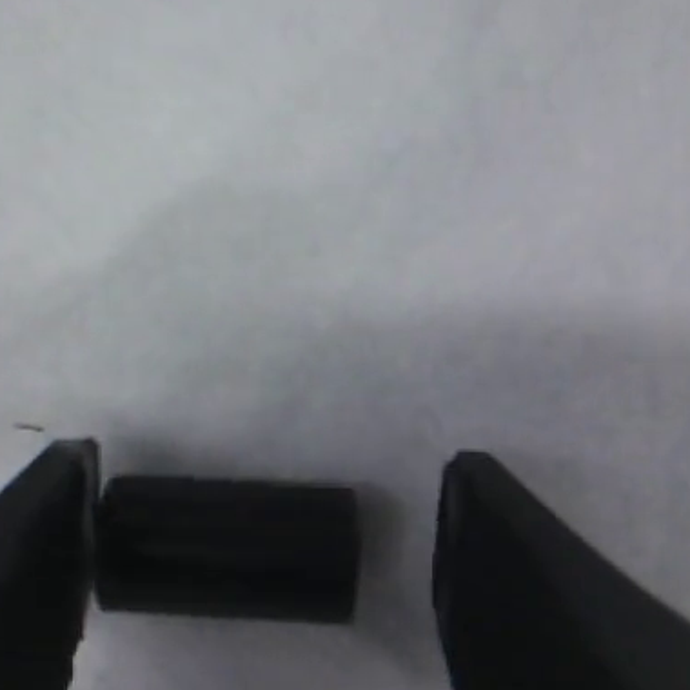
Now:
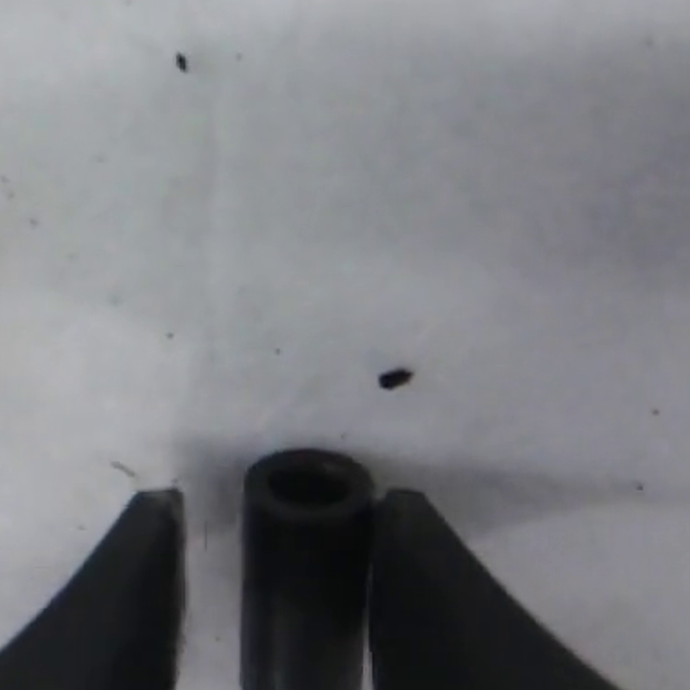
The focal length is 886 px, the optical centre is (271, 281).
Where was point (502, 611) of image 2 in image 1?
on the gripper
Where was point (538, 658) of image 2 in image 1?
on the gripper
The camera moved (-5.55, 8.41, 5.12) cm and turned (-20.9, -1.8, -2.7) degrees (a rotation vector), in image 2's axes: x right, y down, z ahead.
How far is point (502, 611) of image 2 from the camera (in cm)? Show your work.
Match in image 1: it moves with the camera, so can't triangulate
Depth ≈ 8.1 cm
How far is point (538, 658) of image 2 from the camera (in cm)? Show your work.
Match in image 1: it moves with the camera, so can't triangulate
Depth ≈ 7.3 cm
